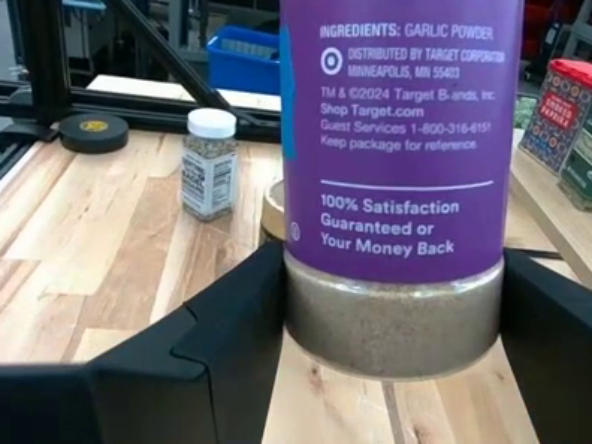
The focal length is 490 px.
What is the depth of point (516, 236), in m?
0.589
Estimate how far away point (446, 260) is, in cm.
8.6
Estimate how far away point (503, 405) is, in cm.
37.2
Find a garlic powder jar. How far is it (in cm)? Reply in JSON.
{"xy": [393, 138], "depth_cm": 8.1}
